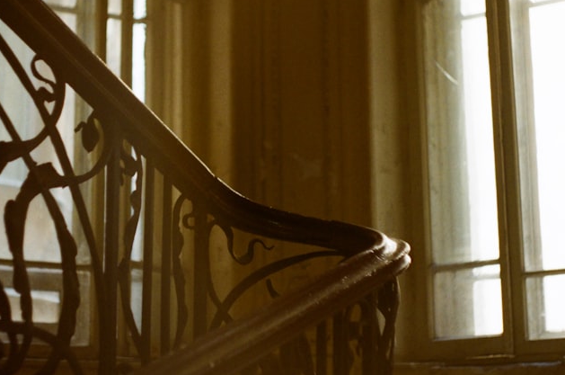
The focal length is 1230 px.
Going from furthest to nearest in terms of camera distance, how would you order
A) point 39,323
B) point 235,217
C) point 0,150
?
point 39,323, point 235,217, point 0,150

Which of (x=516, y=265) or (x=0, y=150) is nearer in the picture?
(x=0, y=150)

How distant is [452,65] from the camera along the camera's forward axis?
4.49 meters

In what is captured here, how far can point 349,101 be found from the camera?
4.39 m

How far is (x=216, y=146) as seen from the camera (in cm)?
444

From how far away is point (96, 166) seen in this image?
93.5 inches

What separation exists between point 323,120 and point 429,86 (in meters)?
0.43

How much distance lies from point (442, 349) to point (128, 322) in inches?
76.8

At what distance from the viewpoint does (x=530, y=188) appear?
4.25 meters

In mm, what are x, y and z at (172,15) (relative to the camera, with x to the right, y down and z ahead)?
(-407, -638, 4573)

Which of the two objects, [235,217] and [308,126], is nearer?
[235,217]

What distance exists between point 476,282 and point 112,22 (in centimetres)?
159

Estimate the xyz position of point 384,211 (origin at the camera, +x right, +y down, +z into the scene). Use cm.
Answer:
(35, 8, 431)

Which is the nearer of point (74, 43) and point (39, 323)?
point (74, 43)

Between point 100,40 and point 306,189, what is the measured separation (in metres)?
0.90

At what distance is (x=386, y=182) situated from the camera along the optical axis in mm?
4364

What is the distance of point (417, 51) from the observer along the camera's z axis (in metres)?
4.52

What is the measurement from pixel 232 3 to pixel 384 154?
2.61 feet

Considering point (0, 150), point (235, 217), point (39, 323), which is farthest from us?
point (39, 323)

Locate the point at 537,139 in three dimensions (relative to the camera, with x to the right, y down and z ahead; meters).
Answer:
(0.88, -0.17, 4.29)

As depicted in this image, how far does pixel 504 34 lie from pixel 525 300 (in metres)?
0.95

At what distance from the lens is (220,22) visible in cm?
453

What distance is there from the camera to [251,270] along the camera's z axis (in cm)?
433
